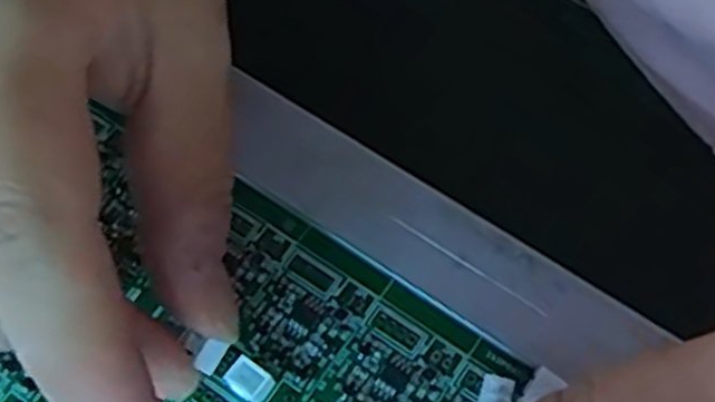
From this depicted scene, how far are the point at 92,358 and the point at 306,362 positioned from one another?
0.192ft

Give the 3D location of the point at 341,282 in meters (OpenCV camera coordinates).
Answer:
(-0.003, 0.017, 0.181)

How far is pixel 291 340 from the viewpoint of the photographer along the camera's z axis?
17.6cm

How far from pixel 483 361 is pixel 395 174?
0.149ft

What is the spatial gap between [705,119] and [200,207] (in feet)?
0.447

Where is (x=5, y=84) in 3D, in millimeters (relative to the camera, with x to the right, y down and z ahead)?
(-49, -16, 120)

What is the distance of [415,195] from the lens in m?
0.186

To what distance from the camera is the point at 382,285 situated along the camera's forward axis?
0.591 ft

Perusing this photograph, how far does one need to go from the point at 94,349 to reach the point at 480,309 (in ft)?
0.272

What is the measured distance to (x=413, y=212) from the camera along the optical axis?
0.185 metres

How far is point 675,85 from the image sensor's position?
21.8cm

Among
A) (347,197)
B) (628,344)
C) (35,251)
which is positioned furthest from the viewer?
(347,197)

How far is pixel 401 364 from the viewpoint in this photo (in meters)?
0.173

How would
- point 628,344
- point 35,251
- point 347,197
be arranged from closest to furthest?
point 35,251
point 628,344
point 347,197

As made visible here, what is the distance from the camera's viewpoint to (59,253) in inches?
4.69

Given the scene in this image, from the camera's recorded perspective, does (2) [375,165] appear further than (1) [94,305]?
Yes

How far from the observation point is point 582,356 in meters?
0.167

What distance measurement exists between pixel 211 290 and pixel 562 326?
71 mm

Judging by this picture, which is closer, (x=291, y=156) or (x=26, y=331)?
(x=26, y=331)

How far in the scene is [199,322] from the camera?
0.161 meters

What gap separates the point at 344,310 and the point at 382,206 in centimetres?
2.5

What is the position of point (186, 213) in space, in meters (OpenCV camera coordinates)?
(-0.032, 0.002, 0.157)

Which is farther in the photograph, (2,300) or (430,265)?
(430,265)
